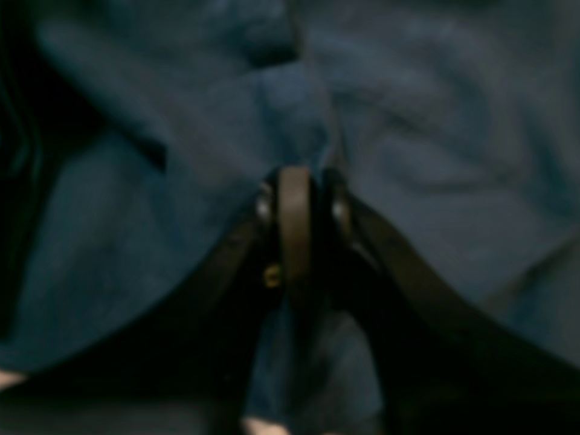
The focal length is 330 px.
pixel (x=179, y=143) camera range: 11.4cm.
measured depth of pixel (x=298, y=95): 11.7cm.
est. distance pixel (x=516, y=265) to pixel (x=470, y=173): 3.8cm.
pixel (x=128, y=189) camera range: 12.0cm.
